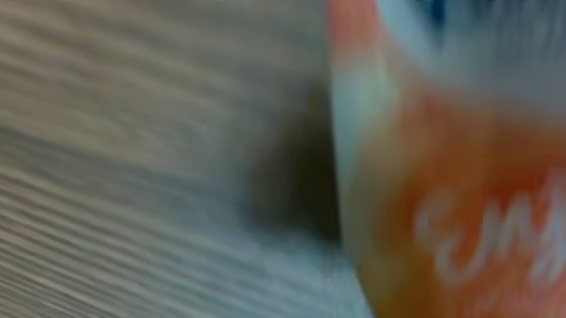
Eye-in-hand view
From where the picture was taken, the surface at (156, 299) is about 5.0 in away.
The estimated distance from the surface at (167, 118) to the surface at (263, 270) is 1.5 in.
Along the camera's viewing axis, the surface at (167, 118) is 4.3 in out.
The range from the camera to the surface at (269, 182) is 4.3 in.
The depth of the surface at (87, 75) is 4.3 in.
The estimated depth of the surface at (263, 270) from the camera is 4.6 in.
